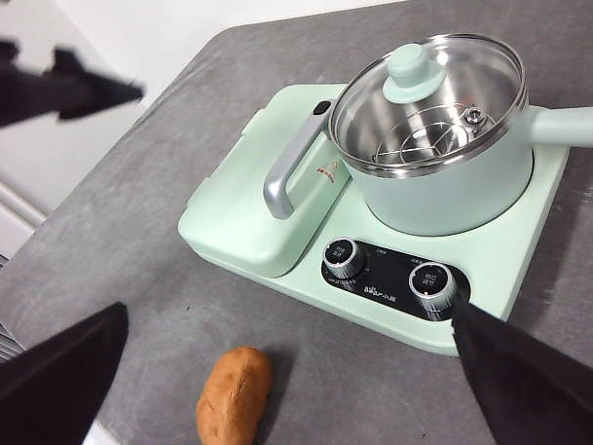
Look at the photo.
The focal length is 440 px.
Measured at the fingertips, my distance to the potato is 0.295 metres.
